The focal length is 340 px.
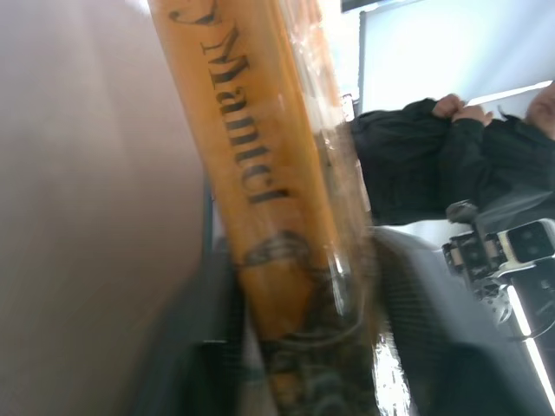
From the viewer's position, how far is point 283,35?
6.4cm

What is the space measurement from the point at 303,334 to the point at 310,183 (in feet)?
0.100

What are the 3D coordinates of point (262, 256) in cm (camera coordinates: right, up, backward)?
(-0.3, -0.9, -6.7)

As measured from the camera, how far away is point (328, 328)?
0.068 metres

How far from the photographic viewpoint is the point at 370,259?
7.8 centimetres

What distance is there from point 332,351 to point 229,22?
0.068m

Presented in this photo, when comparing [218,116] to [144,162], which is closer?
[218,116]

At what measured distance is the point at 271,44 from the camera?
63 millimetres

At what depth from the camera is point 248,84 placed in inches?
2.56

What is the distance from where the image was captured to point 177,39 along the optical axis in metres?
0.066

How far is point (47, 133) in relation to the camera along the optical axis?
76mm

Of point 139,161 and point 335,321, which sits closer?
point 335,321

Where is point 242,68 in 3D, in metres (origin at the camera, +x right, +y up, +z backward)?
(-0.007, 0.027, -0.065)

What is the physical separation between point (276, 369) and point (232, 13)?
0.233 ft

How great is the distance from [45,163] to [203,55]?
4.2cm

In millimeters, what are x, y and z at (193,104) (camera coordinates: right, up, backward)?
(-17, 21, -68)

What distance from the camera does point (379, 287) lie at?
76 mm

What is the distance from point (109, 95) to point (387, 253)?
0.085m

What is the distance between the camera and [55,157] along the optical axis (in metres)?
0.077

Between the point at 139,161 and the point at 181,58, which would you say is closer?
the point at 181,58
